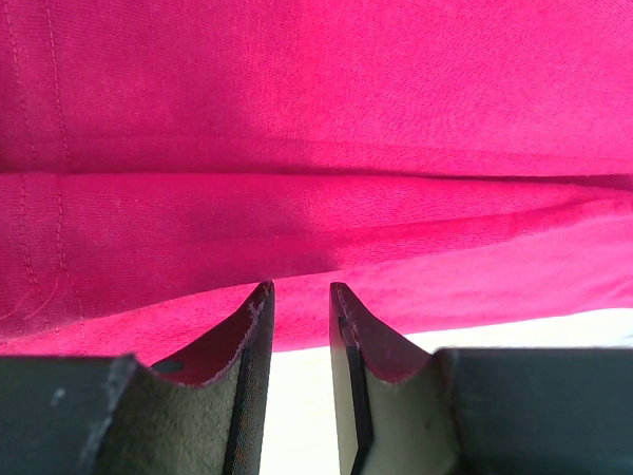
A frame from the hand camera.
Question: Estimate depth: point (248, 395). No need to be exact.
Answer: 0.08m.

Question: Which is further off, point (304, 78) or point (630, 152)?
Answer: It's point (630, 152).

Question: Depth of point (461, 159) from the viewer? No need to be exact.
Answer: Around 0.16m.

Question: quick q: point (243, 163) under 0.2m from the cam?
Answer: Yes

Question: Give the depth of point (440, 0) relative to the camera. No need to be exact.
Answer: Approximately 0.11m.

